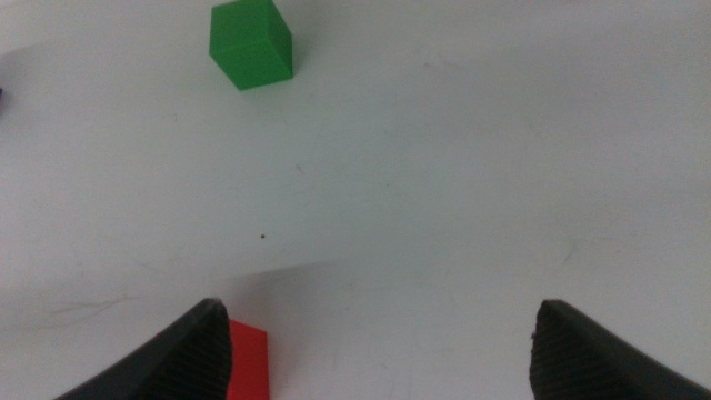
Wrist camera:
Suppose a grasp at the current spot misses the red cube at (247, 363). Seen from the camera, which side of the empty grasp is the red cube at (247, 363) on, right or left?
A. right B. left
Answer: B.
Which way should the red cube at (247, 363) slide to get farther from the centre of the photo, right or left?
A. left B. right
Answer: A.
